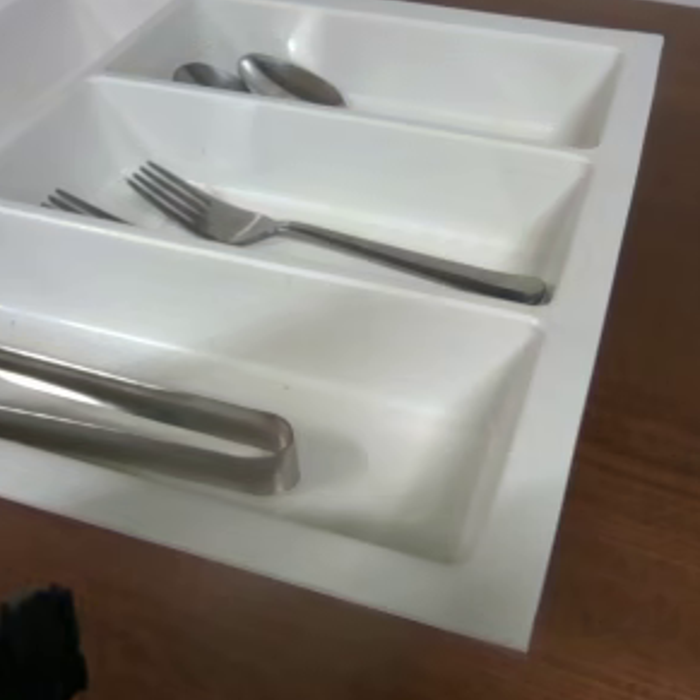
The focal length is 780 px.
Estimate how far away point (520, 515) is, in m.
0.20
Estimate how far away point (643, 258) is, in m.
0.35
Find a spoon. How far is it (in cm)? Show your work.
Pixel: (277, 78)
Opposite edges: (239, 67), (343, 98)
Size in the image = sqrt((343 - 239)**2 + (98 - 67)**2) = 109 px
Real size ~ 5.6 cm
Distance from the camera = focal length * real size / size in the image = 780 * 5.6 / 109 = 40.1 cm
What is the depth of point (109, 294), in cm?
29.5
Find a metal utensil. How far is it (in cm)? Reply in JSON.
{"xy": [260, 475], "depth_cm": 25.7}
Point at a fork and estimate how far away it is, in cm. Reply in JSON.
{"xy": [200, 212], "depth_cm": 35.0}
